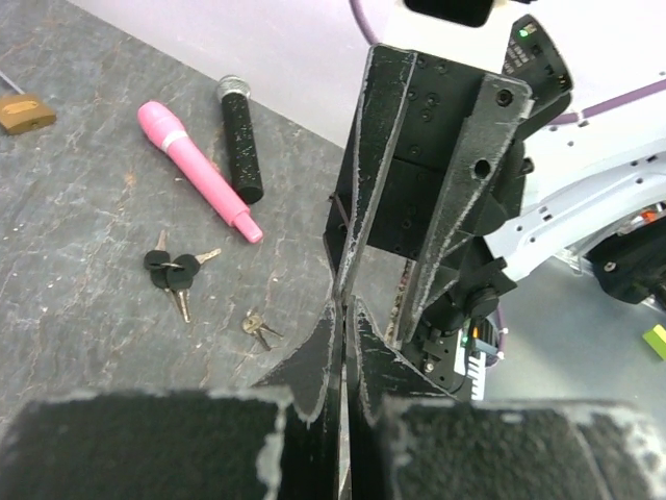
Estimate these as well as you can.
- From the camera, how far is the spot at pixel (49, 85), in m? Reply in plain English.
- The spot at pixel (49, 85) is at a depth of 0.605 meters.
- How far does the spot at pixel (386, 142) lie from the point of view of this shot, in m? Reply in plain English.
- Measured from the camera, the spot at pixel (386, 142) is 0.196 meters away.
- Tell me the distance between the camera and the spot at pixel (318, 240). [m] Reply in plain English.
- The spot at pixel (318, 240) appears at a camera distance of 0.611 meters.
- What distance separates the spot at pixel (664, 324) from the camera, in m? Reply in plain English.
- The estimated depth of the spot at pixel (664, 324) from the camera is 0.783 meters.
- Estimate the camera's range to the spot at pixel (146, 335). [m] Reply in plain English.
- The spot at pixel (146, 335) appears at a camera distance of 0.452 meters.
- Tell me if the spot at pixel (215, 125) is farther away than the spot at pixel (413, 384). (Y/N)
- Y
- Estimate the true distance between the spot at pixel (664, 324) and the spot at pixel (386, 142). [m] Reply in plain English.
- The spot at pixel (664, 324) and the spot at pixel (386, 142) are 0.842 meters apart.
- Estimate the real-world distance between the spot at pixel (318, 240) and the spot at pixel (146, 335). [m] Reply in plain English.
- Straight-line distance, the spot at pixel (318, 240) to the spot at pixel (146, 335): 0.250 meters.
